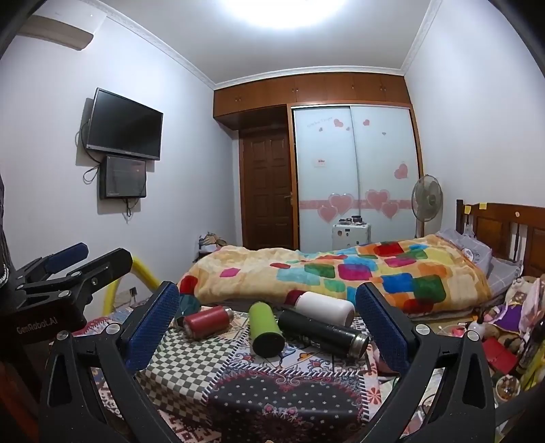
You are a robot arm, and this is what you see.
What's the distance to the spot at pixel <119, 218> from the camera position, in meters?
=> It's about 1.225 m away.
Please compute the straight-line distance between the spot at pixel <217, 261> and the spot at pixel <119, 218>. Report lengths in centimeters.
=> 83.5 cm
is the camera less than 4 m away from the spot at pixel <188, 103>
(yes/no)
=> yes
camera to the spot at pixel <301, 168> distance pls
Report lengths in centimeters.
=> Estimated at 230.1 cm.
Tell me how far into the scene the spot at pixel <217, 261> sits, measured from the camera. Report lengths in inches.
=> I'd say 42.2 in.
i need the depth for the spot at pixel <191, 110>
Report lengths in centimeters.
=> Close to 200.7 cm.
